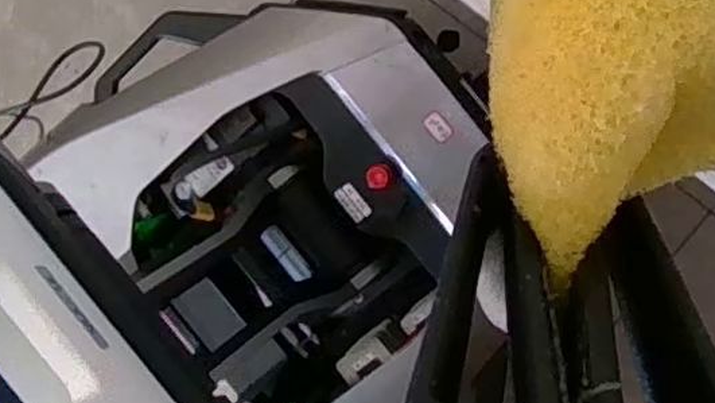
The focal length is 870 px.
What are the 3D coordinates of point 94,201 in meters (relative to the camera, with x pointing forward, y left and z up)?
(1.237, 0.358, 0.001)

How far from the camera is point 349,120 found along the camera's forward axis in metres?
1.07

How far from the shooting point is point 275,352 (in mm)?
1194

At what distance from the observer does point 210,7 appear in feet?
4.42

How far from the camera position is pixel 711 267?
1130mm

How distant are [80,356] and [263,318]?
70.9cm

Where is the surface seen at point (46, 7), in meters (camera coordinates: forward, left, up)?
(1.459, 0.499, 0.315)

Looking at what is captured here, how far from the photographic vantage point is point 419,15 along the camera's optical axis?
1.22 meters

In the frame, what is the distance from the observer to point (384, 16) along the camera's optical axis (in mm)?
1014

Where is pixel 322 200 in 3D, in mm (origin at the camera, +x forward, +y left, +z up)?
(1118, 43, 3)

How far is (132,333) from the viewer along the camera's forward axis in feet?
1.33

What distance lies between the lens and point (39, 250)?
15.16 inches

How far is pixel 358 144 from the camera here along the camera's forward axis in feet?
3.51

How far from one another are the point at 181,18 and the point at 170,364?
793mm

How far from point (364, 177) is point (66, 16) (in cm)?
65.5
